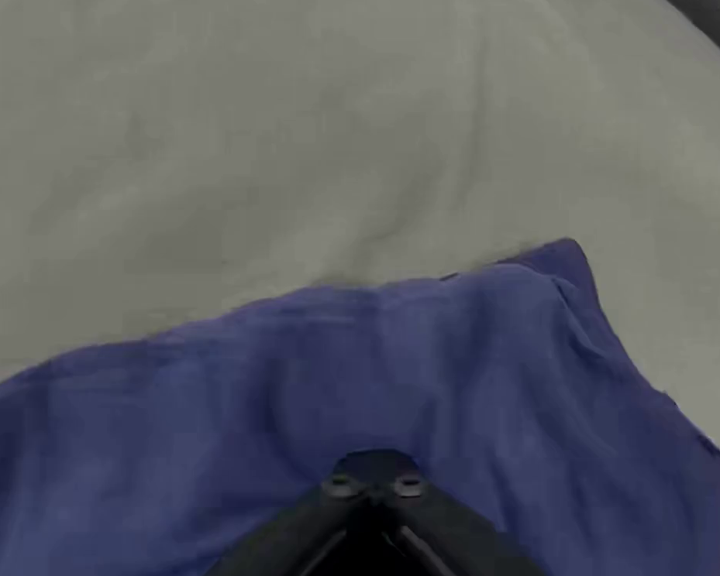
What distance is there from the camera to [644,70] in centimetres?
37.2

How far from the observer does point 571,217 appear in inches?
9.22

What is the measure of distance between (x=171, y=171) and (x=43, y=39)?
0.164m

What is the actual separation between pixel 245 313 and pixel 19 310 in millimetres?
97

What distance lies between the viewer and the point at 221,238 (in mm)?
182

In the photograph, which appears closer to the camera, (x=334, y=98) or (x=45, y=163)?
(x=45, y=163)

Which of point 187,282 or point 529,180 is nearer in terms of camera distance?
point 187,282

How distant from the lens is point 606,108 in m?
0.305

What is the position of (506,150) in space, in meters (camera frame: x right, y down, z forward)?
(0.088, -0.082, 0.246)

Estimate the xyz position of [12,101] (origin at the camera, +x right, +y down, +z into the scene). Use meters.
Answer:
(-0.201, -0.103, 0.186)

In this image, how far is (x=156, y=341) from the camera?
0.507 ft

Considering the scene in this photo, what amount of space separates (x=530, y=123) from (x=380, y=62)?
4.22 inches

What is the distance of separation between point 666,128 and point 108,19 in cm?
46.5

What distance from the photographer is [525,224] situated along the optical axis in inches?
8.79

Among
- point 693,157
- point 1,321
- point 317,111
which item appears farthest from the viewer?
point 693,157

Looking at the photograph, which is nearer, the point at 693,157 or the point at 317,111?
the point at 317,111

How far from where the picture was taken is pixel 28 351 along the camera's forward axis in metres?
0.141

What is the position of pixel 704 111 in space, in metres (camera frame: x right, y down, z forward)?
(0.396, -0.198, 0.377)

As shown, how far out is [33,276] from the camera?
15.4cm

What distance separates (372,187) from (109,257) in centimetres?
12.5

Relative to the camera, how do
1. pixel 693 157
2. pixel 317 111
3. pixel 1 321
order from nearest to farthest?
1. pixel 1 321
2. pixel 317 111
3. pixel 693 157

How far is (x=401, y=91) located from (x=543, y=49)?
17.6cm

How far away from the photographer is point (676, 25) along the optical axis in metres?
0.525
